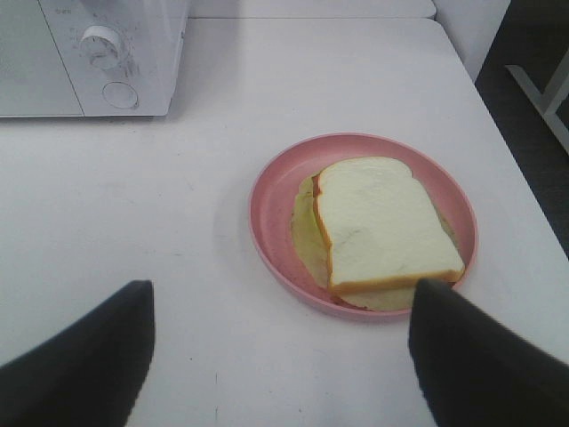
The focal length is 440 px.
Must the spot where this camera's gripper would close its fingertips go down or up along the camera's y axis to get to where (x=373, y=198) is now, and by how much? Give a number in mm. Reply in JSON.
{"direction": "up", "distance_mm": 29}

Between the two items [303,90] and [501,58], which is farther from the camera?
[501,58]

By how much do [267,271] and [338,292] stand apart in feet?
0.242

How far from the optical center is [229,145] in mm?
497

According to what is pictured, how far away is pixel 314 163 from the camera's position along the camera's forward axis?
475 millimetres

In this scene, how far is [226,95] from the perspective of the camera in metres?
0.555

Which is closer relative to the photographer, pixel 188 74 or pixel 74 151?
pixel 74 151

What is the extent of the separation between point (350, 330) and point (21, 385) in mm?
312

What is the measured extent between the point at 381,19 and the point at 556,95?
115.0 centimetres

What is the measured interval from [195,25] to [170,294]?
436mm

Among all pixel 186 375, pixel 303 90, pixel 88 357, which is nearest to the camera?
pixel 88 357

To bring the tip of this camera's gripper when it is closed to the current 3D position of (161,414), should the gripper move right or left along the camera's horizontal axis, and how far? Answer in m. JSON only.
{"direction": "left", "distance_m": 0.087}

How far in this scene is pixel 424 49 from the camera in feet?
2.076

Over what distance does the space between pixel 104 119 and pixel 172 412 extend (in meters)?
0.342

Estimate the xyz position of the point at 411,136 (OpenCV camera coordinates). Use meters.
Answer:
(0.146, -0.068, 0.513)

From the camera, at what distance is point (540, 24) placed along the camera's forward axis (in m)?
2.018

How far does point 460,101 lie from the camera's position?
55.8cm

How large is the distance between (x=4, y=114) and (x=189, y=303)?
0.314 m

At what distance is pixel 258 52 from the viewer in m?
0.617

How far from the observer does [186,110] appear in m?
0.535

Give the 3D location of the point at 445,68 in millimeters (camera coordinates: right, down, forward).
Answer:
(219, -173, 605)

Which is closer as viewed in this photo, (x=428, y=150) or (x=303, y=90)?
(x=428, y=150)

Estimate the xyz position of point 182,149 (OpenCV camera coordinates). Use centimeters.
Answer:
(-11.2, -5.2, 49.2)

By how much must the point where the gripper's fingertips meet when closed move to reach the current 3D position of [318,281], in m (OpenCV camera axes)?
(0.029, 0.041, 0.255)

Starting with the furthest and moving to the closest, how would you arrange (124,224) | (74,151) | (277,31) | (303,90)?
1. (277,31)
2. (303,90)
3. (74,151)
4. (124,224)

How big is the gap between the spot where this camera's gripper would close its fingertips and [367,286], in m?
0.237

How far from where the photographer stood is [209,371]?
1.098 feet
